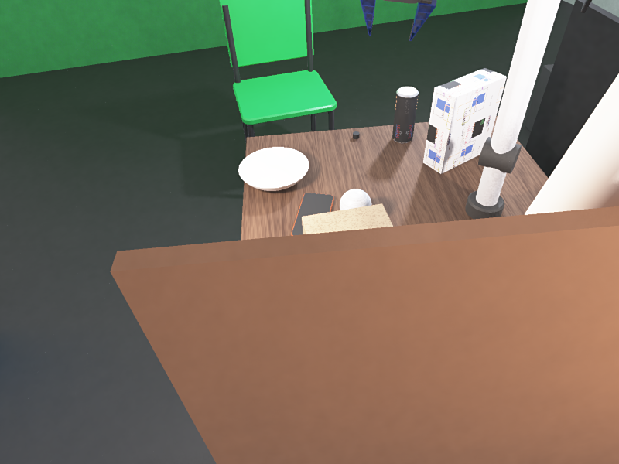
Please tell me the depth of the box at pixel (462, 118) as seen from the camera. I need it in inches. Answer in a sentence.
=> As far as I can tell, the box at pixel (462, 118) is 37.5 in from the camera.
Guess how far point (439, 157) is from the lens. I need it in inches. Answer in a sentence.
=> Measured from the camera, point (439, 157) is 39.9 in away.
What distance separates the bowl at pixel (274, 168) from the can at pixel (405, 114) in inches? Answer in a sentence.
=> The estimated distance from the can at pixel (405, 114) to the bowl at pixel (274, 168) is 13.8 in.
